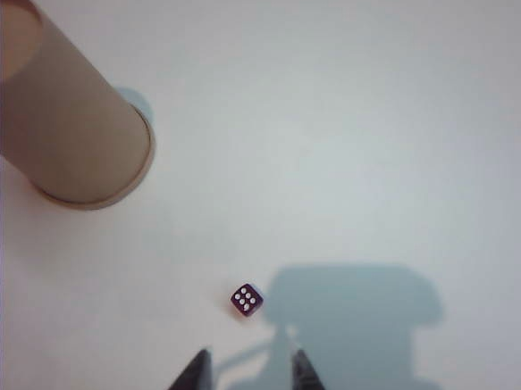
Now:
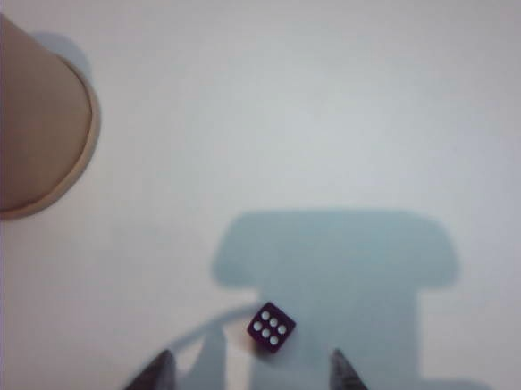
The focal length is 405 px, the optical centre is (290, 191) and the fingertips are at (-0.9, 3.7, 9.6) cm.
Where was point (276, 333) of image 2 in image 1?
[248, 302]
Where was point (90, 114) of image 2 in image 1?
[149, 146]
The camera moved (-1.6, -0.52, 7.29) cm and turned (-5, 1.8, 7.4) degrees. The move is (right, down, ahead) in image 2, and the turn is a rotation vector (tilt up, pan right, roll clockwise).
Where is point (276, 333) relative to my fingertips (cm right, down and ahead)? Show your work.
Same point in image 1: (248, 302)
Lens distortion: small
Without the rotation = (248, 302) rotated by (5, -1.8, -7.4) degrees = (248, 270)
Shift in y = 270 - 333 = -63 px
Pixels from centre = 270 - 191 = 79 px
Depth = (focal length × move down - pixels from centre × move ahead) / shift = (405 × (-0.52) - 79 × 7.29) / (-63) = (-210.6 - 575.91) / (-63) = -786.51 / (-63) = 12.5 cm
Right of the camera = (x - centre x) × depth / focal length = (276 - 290) × 12.5 / 405 = -0.4 cm
Down from the camera = (y - centre y) × depth / focal length = (333 - 191) × 12.5 / 405 = 4.4 cm
Offset = (right, down, depth) - fingertips = (-0.4, 4.4, 12.5) - (-0.9, 3.7, 9.6) = (0.5, 0.7, 2.9) cm
Between the fingers? no
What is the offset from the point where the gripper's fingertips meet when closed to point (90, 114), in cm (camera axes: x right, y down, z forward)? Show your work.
Same point in image 1: (149, 146)
Lens distortion: small
Without the rotation = (149, 146) rotated by (5, -1.8, -7.4) degrees = (126, 129)
Shift in x = 126 - 90 = 36 px
Pixels from centre = 126 - 290 = -164 px
Depth = (focal length × move right - pixels from centre × move ahead) / shift = (405 × (-1.6) - (-164) × 7.29) / 36 = (-648 - (-1195.56)) / 36 = 547.56 / 36 = 15.2 cm
Right of the camera = (x - centre x) × depth / focal length = (90 - 290) × 15.2 / 405 = -7.5 cm
Down from the camera = (y - centre y) × depth / focal length = (114 - 191) × 15.2 / 405 = -2.9 cm
Offset = (right, down, depth) - fingertips = (-7.5, -2.9, 15.2) - (-0.9, 3.7, 9.6) = (-6.6, -6.6, 5.6) cm
Between the fingers? no
